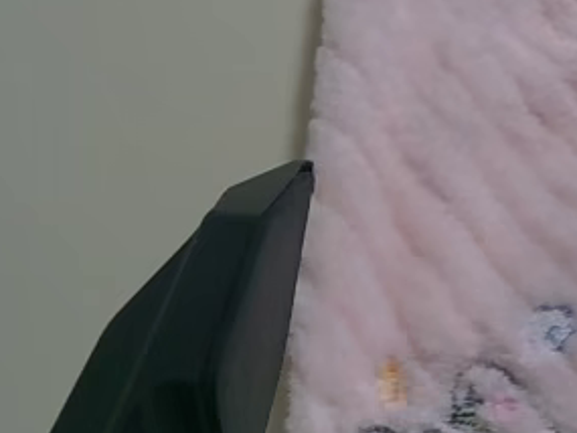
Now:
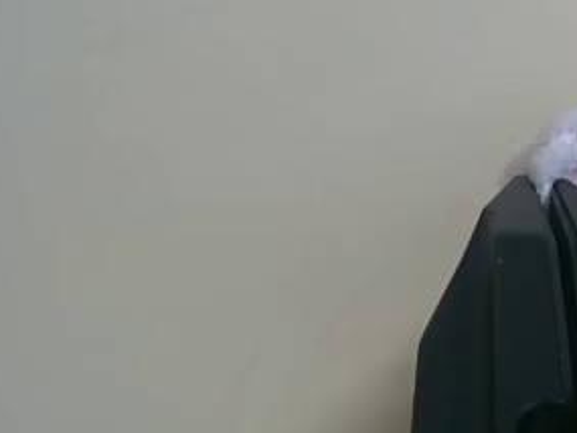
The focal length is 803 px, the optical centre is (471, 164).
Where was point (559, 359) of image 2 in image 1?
on the gripper
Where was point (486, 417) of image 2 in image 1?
on the gripper
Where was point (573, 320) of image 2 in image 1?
on the gripper
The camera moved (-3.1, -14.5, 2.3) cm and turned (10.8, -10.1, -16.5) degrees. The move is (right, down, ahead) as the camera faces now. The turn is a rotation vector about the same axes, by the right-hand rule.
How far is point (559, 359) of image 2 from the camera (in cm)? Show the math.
Match in image 1: it moves with the camera, so can't triangulate
Estimated depth ≈ 8.9 cm
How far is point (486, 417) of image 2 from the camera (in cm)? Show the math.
Match in image 1: it moves with the camera, so can't triangulate
Estimated depth ≈ 8.3 cm
